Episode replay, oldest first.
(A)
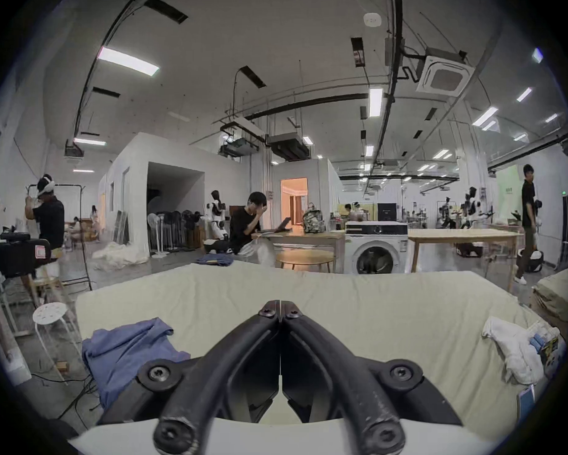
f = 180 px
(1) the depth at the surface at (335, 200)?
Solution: approx. 7.37m
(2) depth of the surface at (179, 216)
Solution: approx. 4.53m
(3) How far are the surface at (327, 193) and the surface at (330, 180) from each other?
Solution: approx. 0.62m
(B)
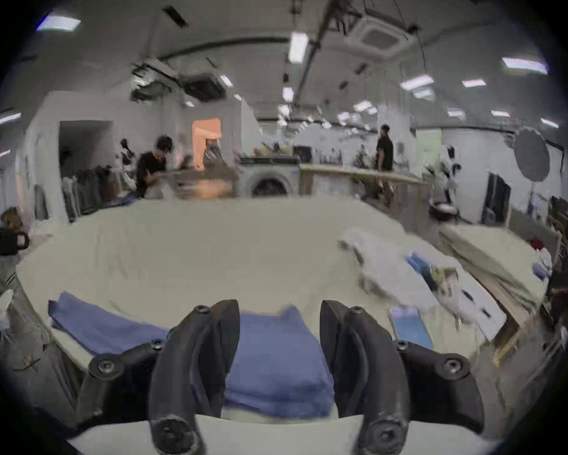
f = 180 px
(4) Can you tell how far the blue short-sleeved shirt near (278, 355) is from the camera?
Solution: approx. 0.24m
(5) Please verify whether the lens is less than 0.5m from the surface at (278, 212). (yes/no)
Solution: no
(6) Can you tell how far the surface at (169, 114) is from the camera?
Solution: approx. 4.48m
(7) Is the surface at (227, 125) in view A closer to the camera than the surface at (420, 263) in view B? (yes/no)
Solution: no
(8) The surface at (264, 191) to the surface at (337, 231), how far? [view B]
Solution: approx. 1.19m
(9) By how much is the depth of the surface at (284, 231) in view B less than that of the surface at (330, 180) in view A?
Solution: 5.92m
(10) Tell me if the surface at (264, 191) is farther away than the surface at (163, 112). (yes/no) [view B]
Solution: no
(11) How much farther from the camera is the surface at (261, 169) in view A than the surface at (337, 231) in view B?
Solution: 5.85m
